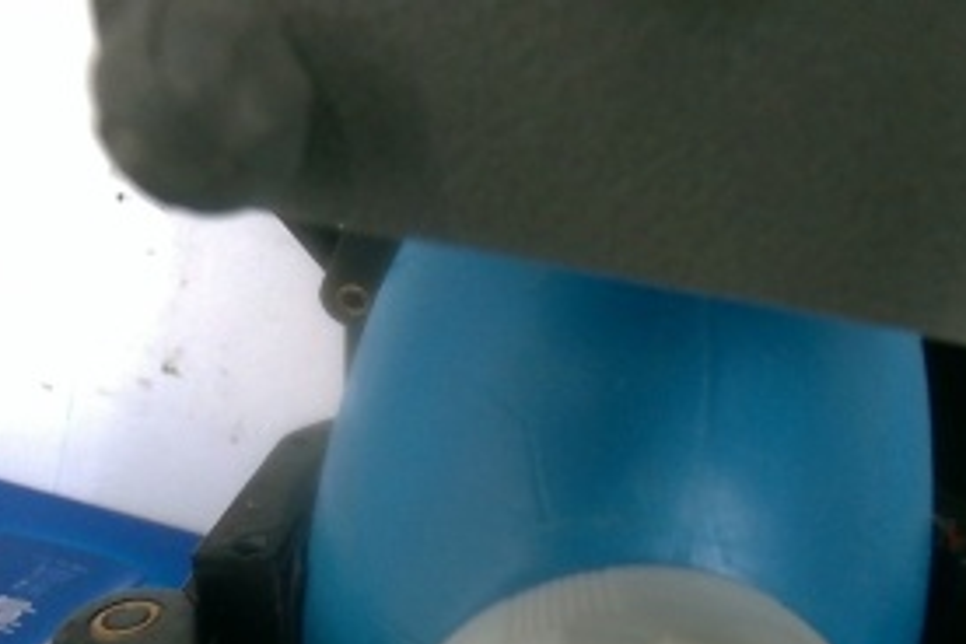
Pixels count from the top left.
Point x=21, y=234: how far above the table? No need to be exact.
0 inches
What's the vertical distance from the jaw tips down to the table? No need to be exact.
9 inches
